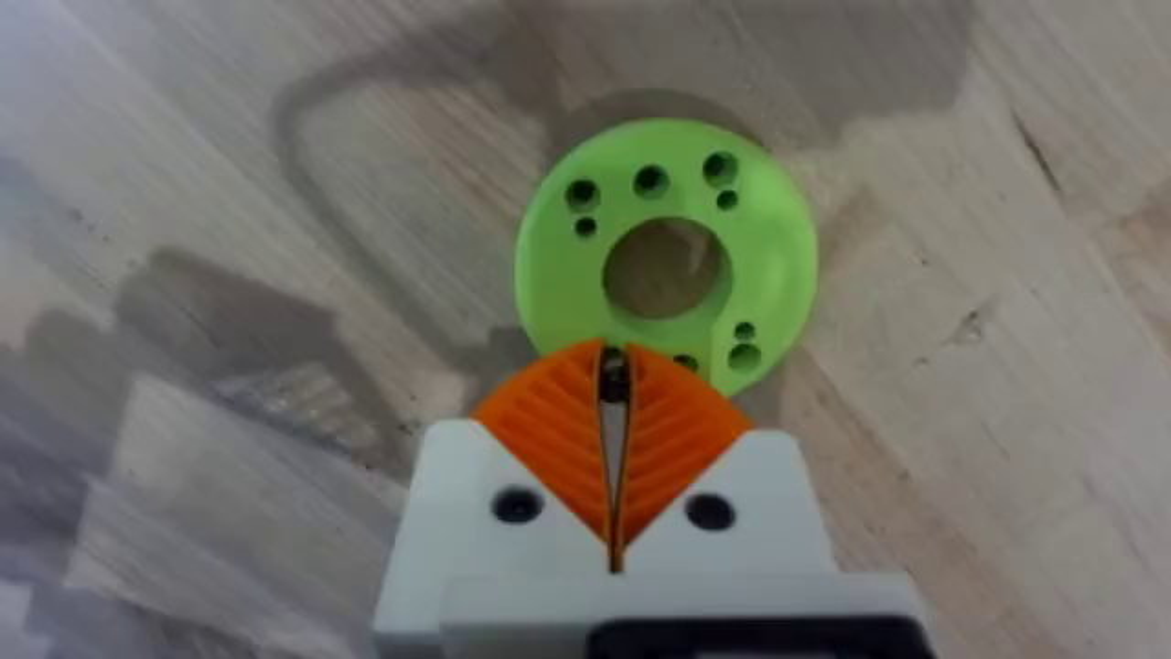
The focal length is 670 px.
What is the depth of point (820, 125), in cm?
19.9
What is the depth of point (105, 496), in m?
0.234
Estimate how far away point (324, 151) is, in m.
0.195
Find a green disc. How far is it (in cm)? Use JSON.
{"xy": [665, 167], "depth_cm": 19.3}
